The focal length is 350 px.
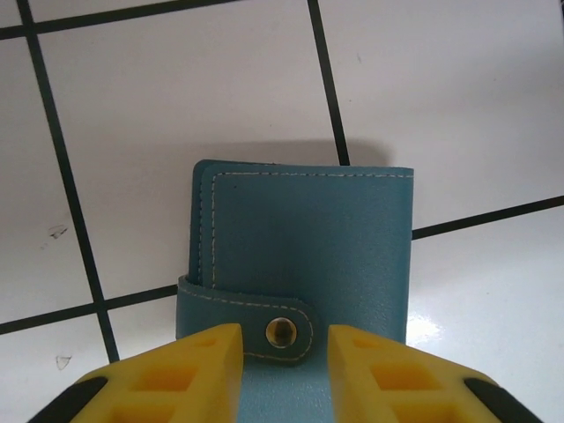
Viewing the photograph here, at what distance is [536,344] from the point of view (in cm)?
14.4

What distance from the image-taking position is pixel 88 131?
123 mm

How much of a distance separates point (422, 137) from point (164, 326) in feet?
0.40

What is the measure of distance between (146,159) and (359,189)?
75 mm

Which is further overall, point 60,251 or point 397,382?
point 60,251

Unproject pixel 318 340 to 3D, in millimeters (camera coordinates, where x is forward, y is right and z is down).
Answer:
(110, 12, 40)

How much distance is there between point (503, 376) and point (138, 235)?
0.515 ft

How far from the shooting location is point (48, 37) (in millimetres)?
120

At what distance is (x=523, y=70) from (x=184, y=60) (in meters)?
0.13

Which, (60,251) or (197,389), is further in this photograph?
(60,251)

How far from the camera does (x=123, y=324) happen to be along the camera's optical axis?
12.8cm

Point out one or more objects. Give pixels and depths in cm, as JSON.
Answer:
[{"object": "metal snap", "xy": [282, 330], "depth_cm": 10.8}]

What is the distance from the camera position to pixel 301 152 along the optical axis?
130 millimetres

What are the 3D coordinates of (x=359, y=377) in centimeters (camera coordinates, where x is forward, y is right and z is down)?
(6.4, 1.5, 3.0)

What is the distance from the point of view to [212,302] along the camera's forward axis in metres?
0.11

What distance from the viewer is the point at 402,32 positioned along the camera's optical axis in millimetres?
131

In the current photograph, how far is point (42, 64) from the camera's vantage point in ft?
0.39

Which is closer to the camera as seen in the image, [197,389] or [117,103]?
[197,389]
